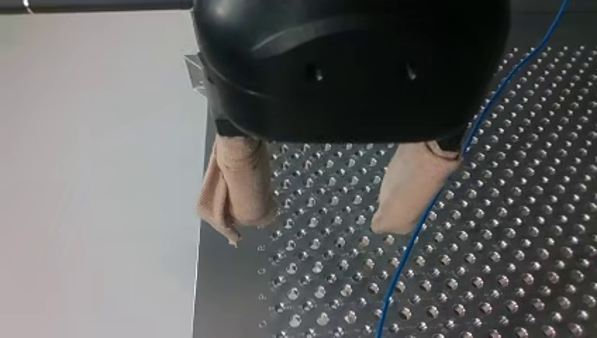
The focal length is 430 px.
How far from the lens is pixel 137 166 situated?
0.401 meters

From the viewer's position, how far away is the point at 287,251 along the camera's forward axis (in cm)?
34.2

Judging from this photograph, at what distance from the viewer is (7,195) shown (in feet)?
1.255

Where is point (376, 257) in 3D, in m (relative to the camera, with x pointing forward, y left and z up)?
(0.340, -0.058, -0.059)

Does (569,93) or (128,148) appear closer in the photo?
(128,148)

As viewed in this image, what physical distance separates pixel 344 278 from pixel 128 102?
0.295 metres

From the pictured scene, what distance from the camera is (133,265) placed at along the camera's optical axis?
0.341 m

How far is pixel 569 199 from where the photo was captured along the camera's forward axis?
0.376 meters

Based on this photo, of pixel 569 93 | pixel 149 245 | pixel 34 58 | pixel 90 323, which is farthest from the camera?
pixel 34 58

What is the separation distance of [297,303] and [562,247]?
8.65 inches

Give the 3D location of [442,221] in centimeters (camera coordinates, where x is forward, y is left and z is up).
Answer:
(36.0, -11.7, -3.3)

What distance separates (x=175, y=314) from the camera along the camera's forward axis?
317 mm

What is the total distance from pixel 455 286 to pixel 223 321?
17.7cm

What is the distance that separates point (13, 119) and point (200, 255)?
26.4 centimetres

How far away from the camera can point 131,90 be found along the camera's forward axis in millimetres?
464

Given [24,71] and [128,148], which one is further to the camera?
[24,71]

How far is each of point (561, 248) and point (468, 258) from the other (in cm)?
7.6

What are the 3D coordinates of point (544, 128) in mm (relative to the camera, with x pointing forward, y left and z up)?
(424, -238, 53)

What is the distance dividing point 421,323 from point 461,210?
10.8 cm

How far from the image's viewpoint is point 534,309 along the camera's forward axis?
0.319 m

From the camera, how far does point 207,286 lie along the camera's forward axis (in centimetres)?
32.6

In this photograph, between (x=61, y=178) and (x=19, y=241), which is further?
(x=61, y=178)

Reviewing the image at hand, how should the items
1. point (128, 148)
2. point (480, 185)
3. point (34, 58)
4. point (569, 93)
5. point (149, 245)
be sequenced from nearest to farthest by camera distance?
1. point (149, 245)
2. point (480, 185)
3. point (128, 148)
4. point (569, 93)
5. point (34, 58)
